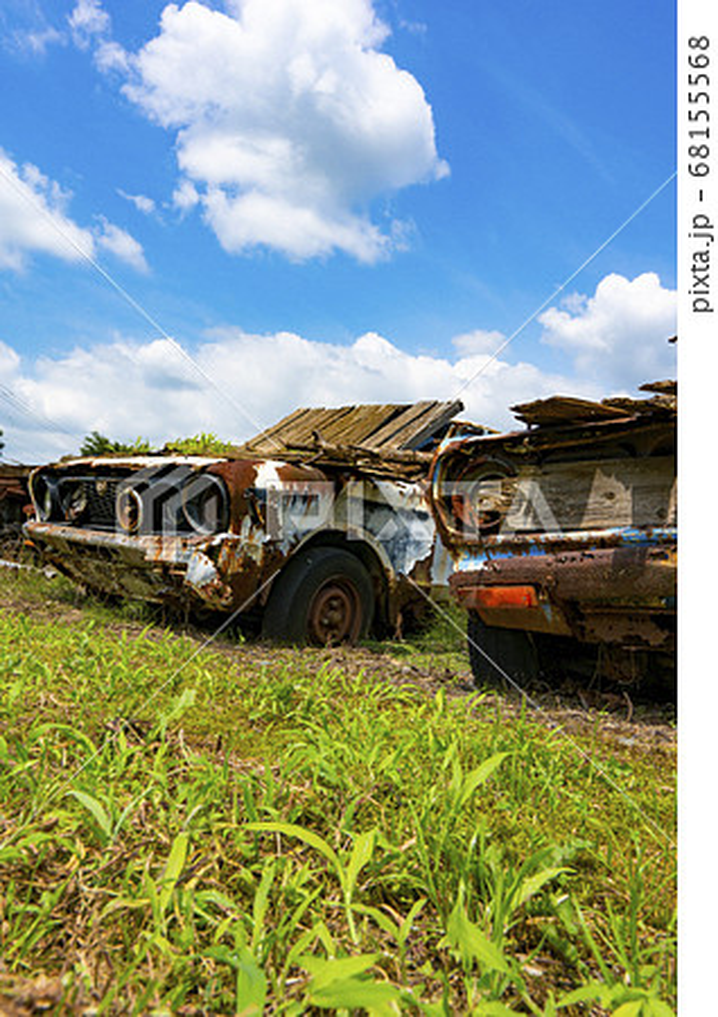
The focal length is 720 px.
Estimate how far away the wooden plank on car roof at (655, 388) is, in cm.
303.2
